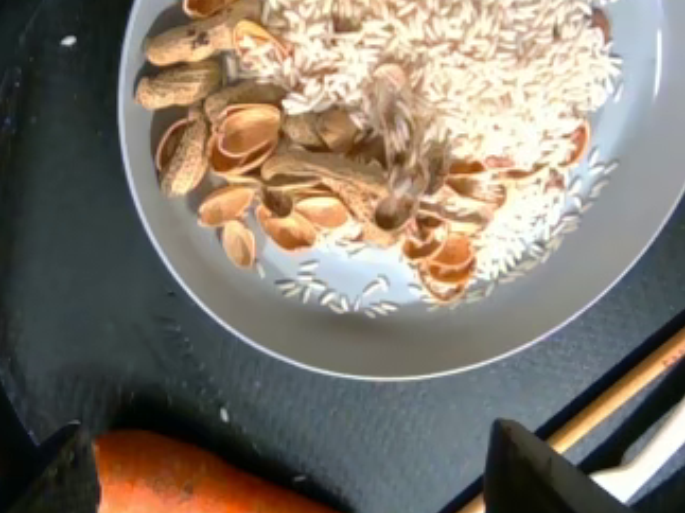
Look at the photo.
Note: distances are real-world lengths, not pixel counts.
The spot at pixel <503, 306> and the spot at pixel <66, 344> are 16 centimetres apart.
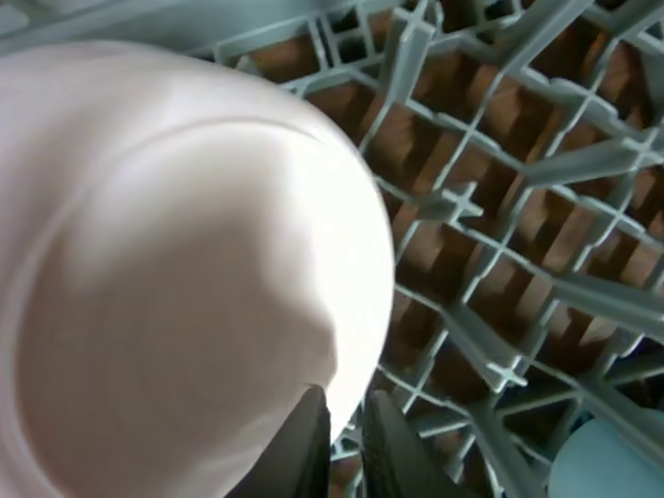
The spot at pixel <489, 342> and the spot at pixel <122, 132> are 13 centimetres apart.
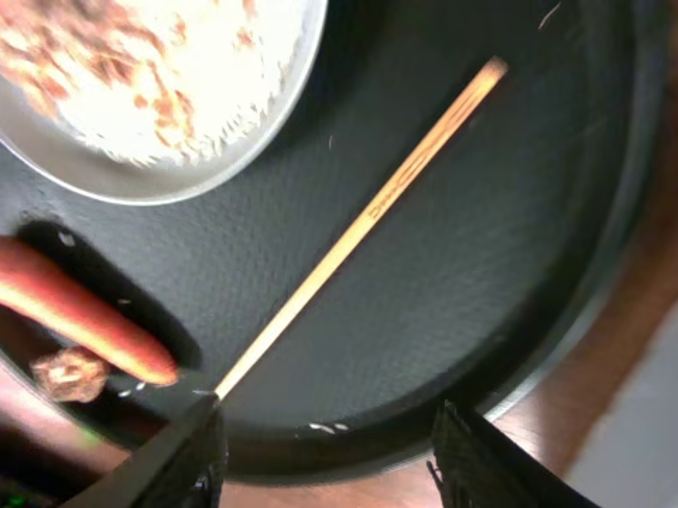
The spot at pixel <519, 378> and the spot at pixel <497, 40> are 14 centimetres apart.
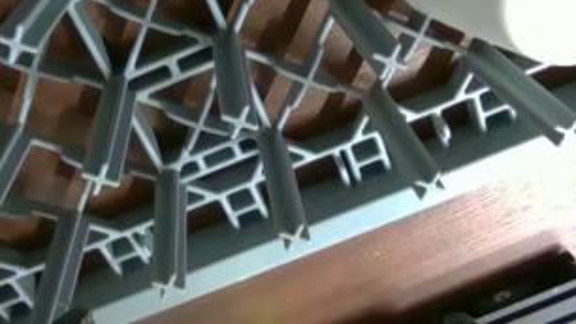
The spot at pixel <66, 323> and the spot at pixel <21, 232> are 25 centimetres apart.
